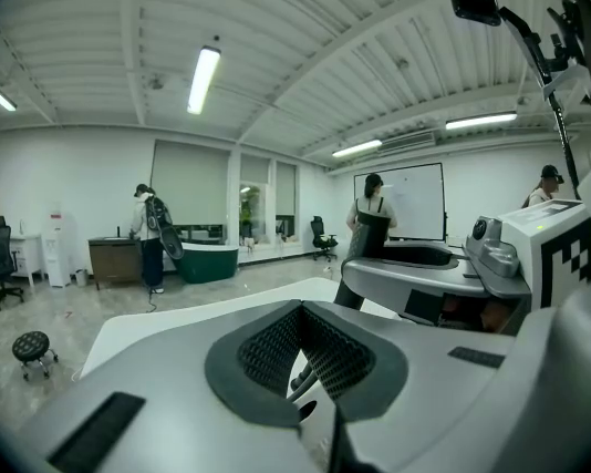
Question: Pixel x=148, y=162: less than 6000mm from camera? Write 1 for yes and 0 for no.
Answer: 1

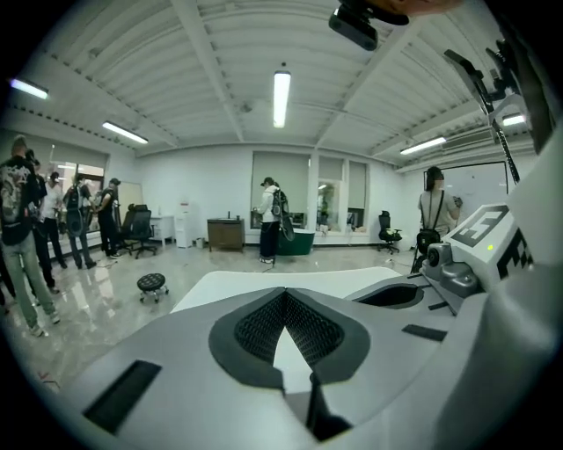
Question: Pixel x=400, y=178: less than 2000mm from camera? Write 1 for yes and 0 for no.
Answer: 0

